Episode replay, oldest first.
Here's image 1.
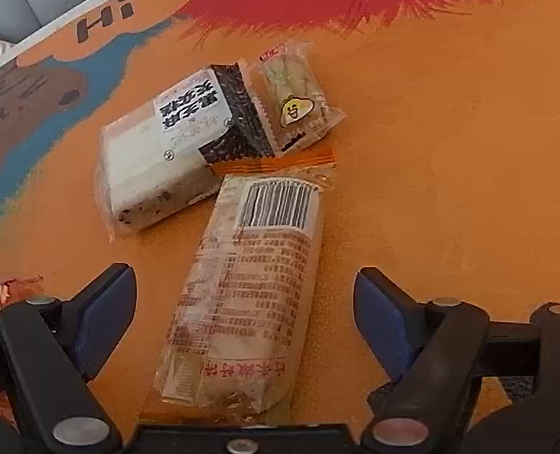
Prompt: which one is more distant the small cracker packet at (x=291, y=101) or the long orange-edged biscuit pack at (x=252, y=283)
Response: The farther one is the small cracker packet.

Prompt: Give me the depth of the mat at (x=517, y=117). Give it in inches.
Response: I'd estimate 7.4 inches.

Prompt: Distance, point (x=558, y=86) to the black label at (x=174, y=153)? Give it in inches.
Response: My estimate is 6.0 inches.

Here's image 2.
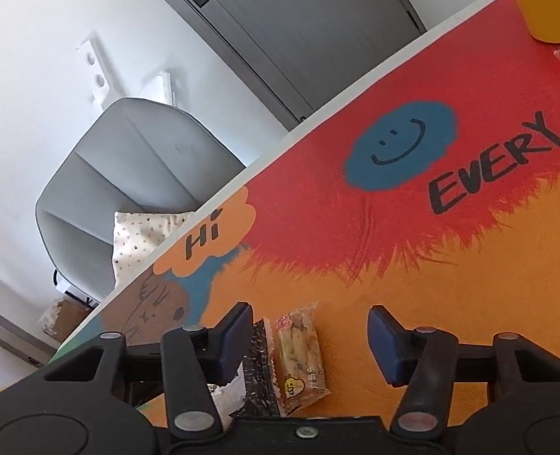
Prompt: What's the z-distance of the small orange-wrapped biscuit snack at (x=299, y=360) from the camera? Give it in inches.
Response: Roughly 7.3 inches from the viewpoint.

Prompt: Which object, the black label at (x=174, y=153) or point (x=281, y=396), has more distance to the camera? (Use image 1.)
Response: The black label at (x=174, y=153), it's more distant.

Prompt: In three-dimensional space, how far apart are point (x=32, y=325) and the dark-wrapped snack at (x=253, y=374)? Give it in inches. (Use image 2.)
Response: Just about 116.2 inches.

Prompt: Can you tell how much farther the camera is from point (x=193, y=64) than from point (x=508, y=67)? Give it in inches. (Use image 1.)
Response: 3.2 inches behind.

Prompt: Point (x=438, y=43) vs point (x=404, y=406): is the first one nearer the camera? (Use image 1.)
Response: No

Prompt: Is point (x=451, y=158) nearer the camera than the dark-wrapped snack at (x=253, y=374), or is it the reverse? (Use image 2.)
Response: The dark-wrapped snack at (x=253, y=374) is the nearer one.

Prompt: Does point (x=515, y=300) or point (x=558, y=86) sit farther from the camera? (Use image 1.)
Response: point (x=558, y=86)

